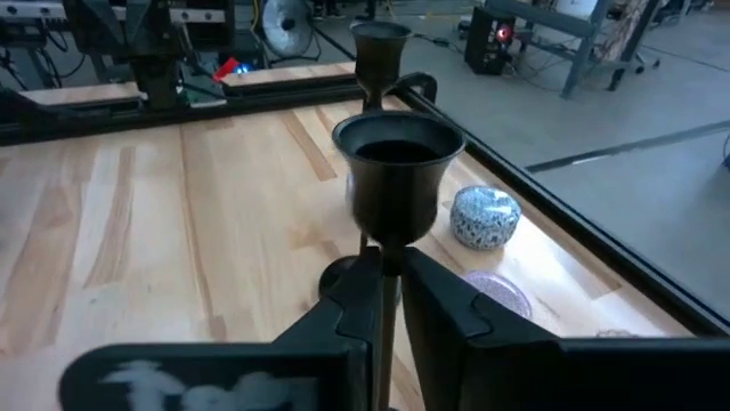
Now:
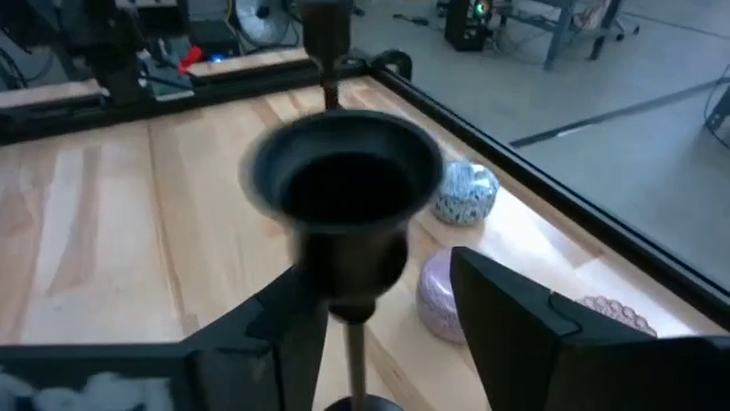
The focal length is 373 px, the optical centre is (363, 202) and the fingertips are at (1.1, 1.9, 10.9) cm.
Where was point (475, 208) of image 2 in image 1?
[496, 233]
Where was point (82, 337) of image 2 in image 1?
[117, 333]
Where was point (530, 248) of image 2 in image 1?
[548, 276]
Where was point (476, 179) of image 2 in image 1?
[498, 206]
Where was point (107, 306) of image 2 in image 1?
[139, 304]
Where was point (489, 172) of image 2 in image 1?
[511, 200]
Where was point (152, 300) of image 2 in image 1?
[181, 300]
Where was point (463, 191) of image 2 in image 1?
[486, 216]
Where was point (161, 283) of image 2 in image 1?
[190, 284]
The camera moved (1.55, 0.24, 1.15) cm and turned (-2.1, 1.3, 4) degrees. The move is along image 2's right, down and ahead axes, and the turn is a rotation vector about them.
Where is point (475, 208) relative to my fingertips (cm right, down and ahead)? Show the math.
Match in image 1: (496, 233)
Lens distortion: small
Without the rotation = (496, 233) rotated by (2.1, -1.3, -4) degrees = (488, 210)
Disparity in x = 488 - 475 = 13 px
Pixels from centre = 488 - 363 = 125 px
Depth = (focal length × move right - pixels from centre × move ahead) / disparity = (373 × 1.55 - 125 × 1.15) / 13 = (578.15 - 143.75) / 13 = 434.4 / 13 = 33.4 cm
Right of the camera = (x - centre x) × depth / focal length = (475 - 363) × 33.4 / 373 = 10.0 cm
Down from the camera = (y - centre y) × depth / focal length = (208 - 202) × 33.4 / 373 = 0.5 cm
Offset = (right, down, depth) - fingertips = (10.0, 0.5, 33.4) - (1.1, 1.9, 10.9) = (8.9, -1.4, 22.5) cm
Between the fingers? no
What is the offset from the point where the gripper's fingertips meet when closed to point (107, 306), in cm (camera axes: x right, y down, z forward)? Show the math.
Match in image 1: (139, 304)
Lens distortion: small
Without the rotation = (139, 304) rotated by (2.1, -1.3, -4) degrees = (137, 306)
Disparity in x = 137 - 107 = 30 px
Pixels from centre = 137 - 363 = -226 px
Depth = (focal length × move right - pixels from centre × move ahead) / disparity = (373 × 1.55 - (-226) × 1.15) / 30 = (578.15 - (-259.9)) / 30 = 838.05 / 30 = 27.9 cm
Right of the camera ≈ -19.3 cm
Down from the camera ≈ 7.9 cm
Offset = (right, down, depth) - fingertips = (-19.3, 7.9, 27.9) - (1.1, 1.9, 10.9) = (-20.4, 6.0, 17.0) cm
Between the fingers? no
